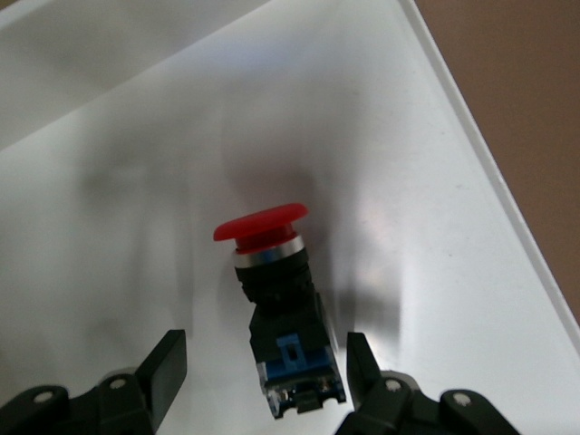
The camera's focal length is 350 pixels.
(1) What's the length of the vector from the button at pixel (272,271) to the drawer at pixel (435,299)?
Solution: About 8.2 cm, straight-line.
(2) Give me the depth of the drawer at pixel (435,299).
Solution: Estimated at 16.3 cm.
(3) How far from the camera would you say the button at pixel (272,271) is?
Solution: Somewhere near 13.1 cm.
